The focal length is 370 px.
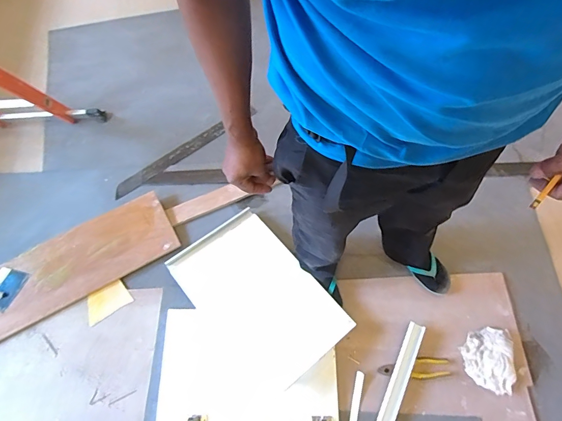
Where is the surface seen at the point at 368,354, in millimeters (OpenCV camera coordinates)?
(266, 440, 1144)

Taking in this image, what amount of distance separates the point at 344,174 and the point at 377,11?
219 mm

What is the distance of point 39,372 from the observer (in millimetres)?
1156

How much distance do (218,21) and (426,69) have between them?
0.25 m

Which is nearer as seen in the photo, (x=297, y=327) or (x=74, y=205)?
(x=297, y=327)

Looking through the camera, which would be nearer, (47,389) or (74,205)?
(47,389)

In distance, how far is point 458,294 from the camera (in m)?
1.21

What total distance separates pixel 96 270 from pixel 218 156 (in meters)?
0.59

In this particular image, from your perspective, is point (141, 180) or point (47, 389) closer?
point (47, 389)

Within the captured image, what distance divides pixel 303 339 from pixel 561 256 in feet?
3.07

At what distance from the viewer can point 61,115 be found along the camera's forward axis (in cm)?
142.3

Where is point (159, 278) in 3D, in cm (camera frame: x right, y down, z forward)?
(-41.0, 23.1, 124.1)

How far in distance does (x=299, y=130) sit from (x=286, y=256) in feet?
2.65

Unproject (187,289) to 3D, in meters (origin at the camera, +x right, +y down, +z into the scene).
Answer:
(-0.299, 0.251, 1.173)

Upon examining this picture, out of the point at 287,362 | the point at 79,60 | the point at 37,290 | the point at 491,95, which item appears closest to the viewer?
the point at 491,95

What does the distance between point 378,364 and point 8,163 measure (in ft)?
5.15

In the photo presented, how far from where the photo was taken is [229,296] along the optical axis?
3.896 feet

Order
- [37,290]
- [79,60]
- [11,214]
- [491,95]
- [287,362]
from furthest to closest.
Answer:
1. [79,60]
2. [11,214]
3. [37,290]
4. [287,362]
5. [491,95]

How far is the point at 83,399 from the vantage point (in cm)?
112.3

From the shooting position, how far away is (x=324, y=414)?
107.3 cm

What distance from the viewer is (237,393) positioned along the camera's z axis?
43.30 inches

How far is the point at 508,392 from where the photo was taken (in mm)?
1100

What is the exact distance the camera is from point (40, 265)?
4.077 ft
